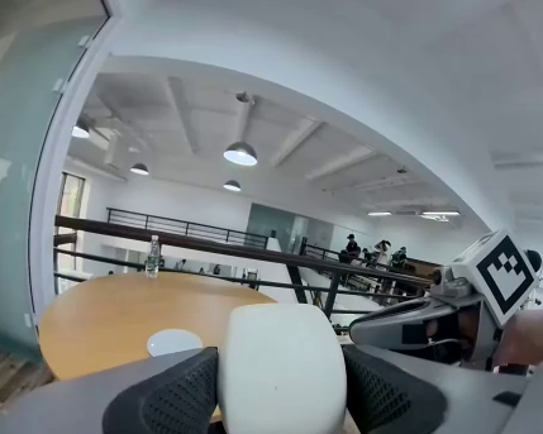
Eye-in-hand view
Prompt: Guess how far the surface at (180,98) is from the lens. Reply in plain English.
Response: Depth: 3.64 m.

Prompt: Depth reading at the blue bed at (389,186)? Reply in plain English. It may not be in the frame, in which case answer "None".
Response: None

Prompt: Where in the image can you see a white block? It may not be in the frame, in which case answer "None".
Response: (281,373)

